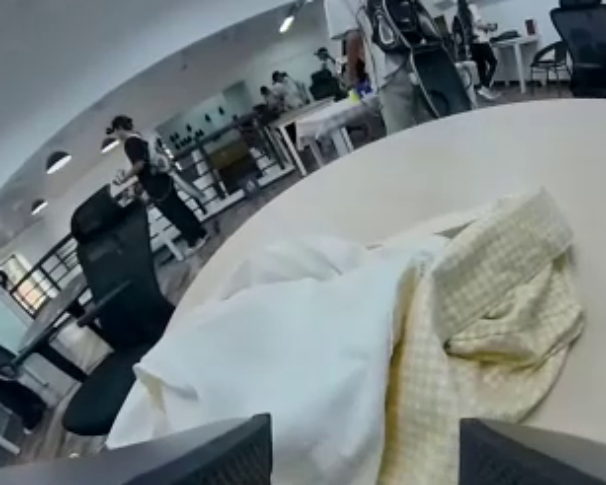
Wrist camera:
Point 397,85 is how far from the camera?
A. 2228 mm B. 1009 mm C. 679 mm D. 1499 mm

D

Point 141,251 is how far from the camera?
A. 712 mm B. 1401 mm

B

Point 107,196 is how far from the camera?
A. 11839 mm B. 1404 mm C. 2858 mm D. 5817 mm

B

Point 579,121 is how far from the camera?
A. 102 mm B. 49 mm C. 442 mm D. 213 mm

C

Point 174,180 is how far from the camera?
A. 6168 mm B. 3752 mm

B

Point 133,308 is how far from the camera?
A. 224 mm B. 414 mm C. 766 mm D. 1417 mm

D

